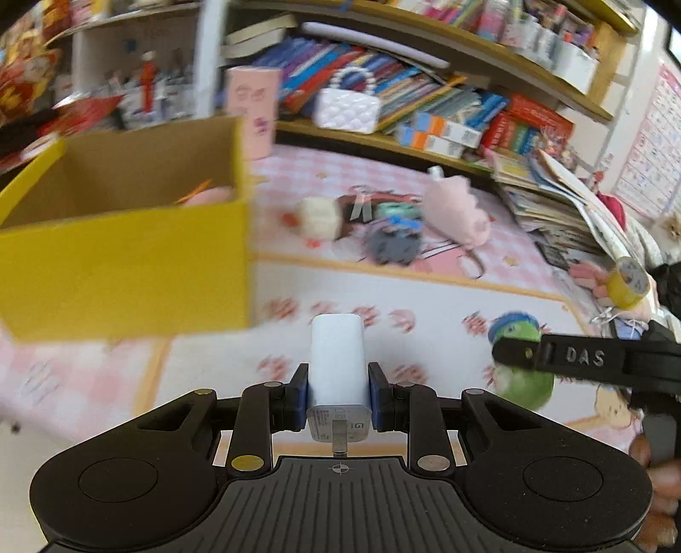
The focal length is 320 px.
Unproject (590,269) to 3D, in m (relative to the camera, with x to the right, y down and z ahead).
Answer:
(0.434, -0.042, 0.433)

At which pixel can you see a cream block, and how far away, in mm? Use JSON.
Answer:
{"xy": [317, 217], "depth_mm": 347}

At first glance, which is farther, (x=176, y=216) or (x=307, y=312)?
(x=307, y=312)

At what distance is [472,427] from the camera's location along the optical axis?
0.079m

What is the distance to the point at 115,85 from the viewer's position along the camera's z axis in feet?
1.786

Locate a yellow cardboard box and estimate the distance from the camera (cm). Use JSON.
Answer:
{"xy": [128, 272], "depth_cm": 17.1}

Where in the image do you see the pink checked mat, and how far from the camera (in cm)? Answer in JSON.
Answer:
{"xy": [383, 178], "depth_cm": 54.0}

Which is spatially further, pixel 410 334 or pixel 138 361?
pixel 410 334

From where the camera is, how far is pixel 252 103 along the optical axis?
0.425 metres

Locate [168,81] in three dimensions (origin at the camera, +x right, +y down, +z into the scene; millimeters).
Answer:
(-437, -530, 577)

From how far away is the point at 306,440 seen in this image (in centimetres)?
19.6

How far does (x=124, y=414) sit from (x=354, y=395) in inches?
6.90

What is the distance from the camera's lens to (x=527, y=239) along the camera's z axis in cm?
51.2

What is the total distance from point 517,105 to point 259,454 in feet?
2.780

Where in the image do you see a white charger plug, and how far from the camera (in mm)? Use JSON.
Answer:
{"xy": [339, 361], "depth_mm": 124}

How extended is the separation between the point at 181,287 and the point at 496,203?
2.047 ft

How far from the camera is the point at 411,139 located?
0.602 m

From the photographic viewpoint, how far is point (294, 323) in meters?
0.268

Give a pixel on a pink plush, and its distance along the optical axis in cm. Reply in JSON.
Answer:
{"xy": [458, 210], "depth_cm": 39.2}

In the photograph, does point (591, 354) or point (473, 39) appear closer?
point (591, 354)

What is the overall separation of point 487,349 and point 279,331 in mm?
202

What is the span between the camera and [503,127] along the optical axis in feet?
2.111
